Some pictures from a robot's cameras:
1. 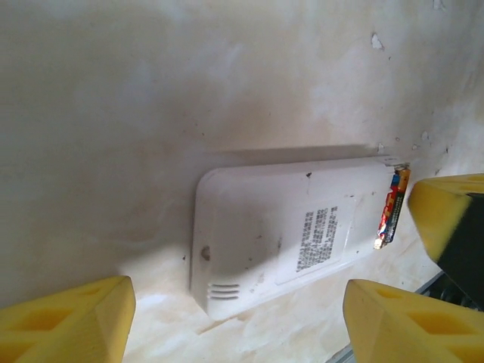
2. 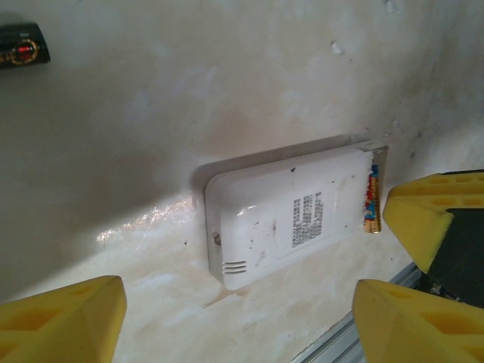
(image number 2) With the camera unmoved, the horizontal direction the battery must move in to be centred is right.
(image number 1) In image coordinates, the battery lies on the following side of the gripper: right.
